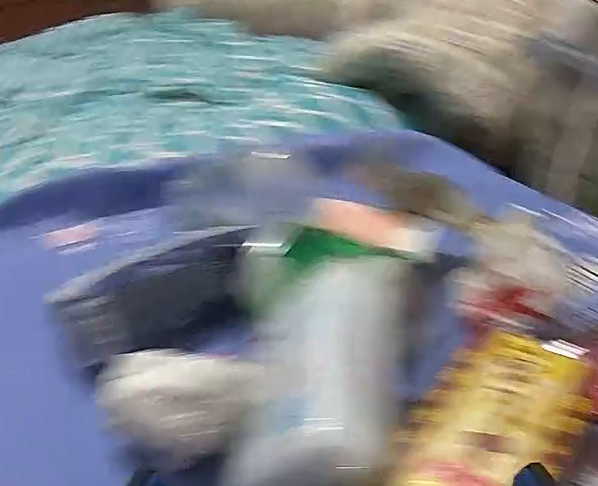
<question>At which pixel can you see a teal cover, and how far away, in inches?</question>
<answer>column 95, row 100, 51.8 inches</answer>
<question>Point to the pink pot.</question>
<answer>I can't find the pink pot in this picture.</answer>
